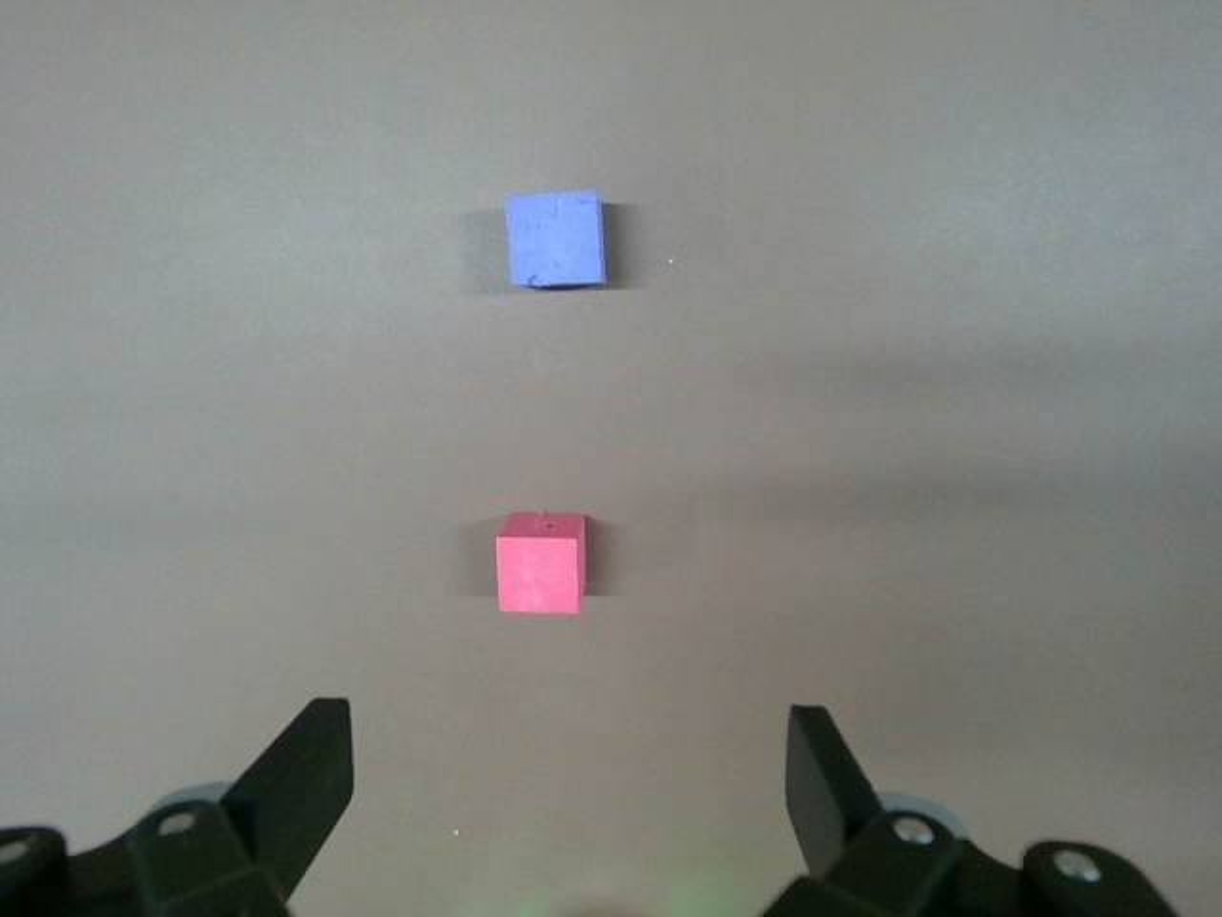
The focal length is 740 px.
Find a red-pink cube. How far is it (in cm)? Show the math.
Pixel: (543, 566)
Edge pixels: (541, 512), (541, 614)
Apparent span = 614 - 512 = 102 px
Real span ≈ 7.9 cm
Distance from the camera = focal length · real span / apparent span = 740 · 7.9 / 102 = 57.3 cm
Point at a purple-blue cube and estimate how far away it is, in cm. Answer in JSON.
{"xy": [558, 241], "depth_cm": 48.8}
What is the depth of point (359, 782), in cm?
66.1
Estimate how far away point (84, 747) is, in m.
0.66
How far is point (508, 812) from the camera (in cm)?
66.1
